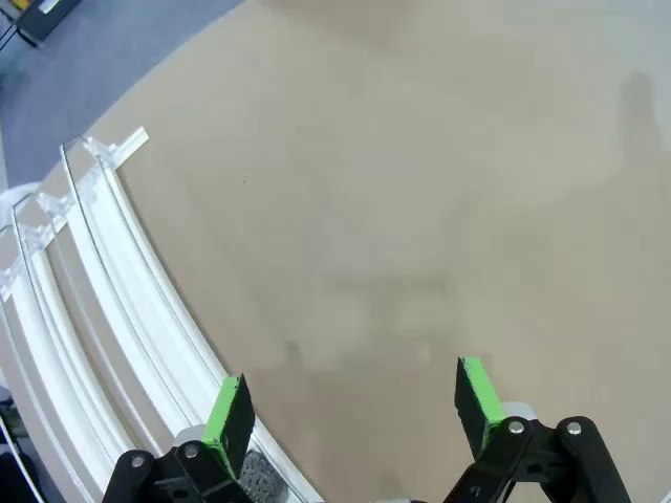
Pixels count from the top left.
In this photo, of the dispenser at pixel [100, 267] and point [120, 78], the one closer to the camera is the dispenser at pixel [100, 267].
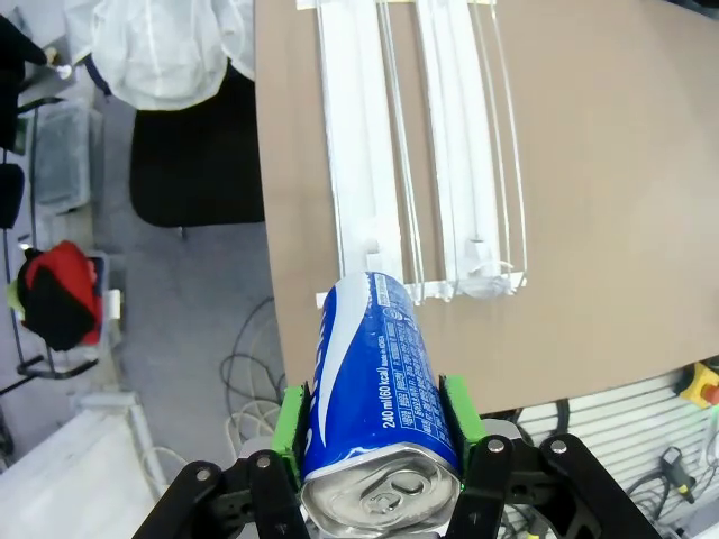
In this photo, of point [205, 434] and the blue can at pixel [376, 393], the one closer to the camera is the blue can at pixel [376, 393].
